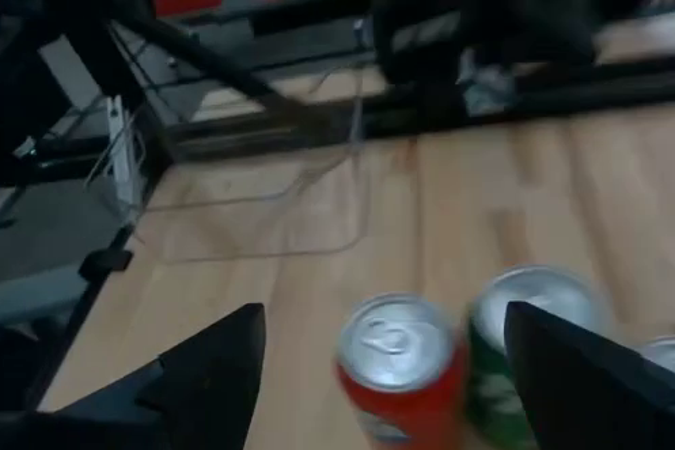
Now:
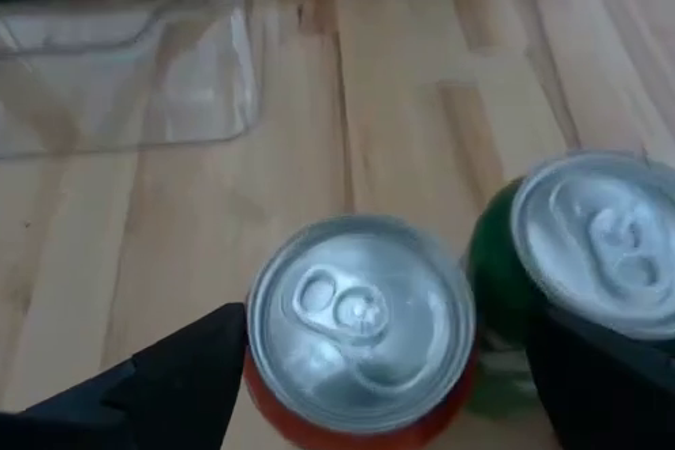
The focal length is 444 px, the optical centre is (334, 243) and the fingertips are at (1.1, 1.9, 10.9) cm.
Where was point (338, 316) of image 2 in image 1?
[385, 341]
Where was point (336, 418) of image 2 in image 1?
[382, 387]
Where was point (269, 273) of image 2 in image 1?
[351, 322]
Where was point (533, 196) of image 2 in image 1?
[497, 285]
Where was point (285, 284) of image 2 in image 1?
[360, 327]
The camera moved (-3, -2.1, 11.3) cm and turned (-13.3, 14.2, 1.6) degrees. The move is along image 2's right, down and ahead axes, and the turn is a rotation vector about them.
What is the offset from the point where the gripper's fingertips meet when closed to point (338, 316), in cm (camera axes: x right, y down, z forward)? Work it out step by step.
Same point in image 1: (385, 341)
Lens distortion: small
Without the rotation = (385, 341) rotated by (13.3, -14.2, -1.6) degrees = (275, 236)
Disparity in y = 236 - 316 = -80 px
Pixels from centre = 236 - 243 = -7 px
Depth = (focal length · move down - pixels from centre · move ahead) / disparity = (444 · (-2.1) - (-7) · 11.3) / (-80) = (-932.4 - (-79.1)) / (-80) = -853.3 / (-80) = 10.7 cm
Right of the camera = (x - centre x) · depth / focal length = (338 - 334) · 10.7 / 444 = 0.1 cm
Down from the camera = (y - centre y) · depth / focal length = (316 - 243) · 10.7 / 444 = 1.8 cm
Offset = (right, down, depth) - fingertips = (0.1, 1.8, 10.7) - (1.1, 1.9, 10.9) = (-1.0, -0.1, -0.2) cm
Between the fingers? yes
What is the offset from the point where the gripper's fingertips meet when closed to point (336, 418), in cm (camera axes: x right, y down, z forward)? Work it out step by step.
Same point in image 1: (382, 387)
Lens distortion: small
Without the rotation = (382, 387) rotated by (13.3, -14.2, -1.6) degrees = (274, 279)
Disparity in y = 279 - 418 = -139 px
Pixels from centre = 279 - 243 = 36 px
Depth = (focal length · move down - pixels from centre · move ahead) / disparity = (444 · (-2.1) - 36 · 11.3) / (-139) = (-932.4 - 406.8) / (-139) = -1339.2 / (-139) = 9.6 cm
Right of the camera = (x - centre x) · depth / focal length = (336 - 334) · 9.6 / 444 = 0.0 cm
Down from the camera = (y - centre y) · depth / focal length = (418 - 243) · 9.6 / 444 = 3.8 cm
Offset = (right, down, depth) - fingertips = (0.0, 3.8, 9.6) - (1.1, 1.9, 10.9) = (-1.1, 1.9, -1.3) cm
Between the fingers? maybe
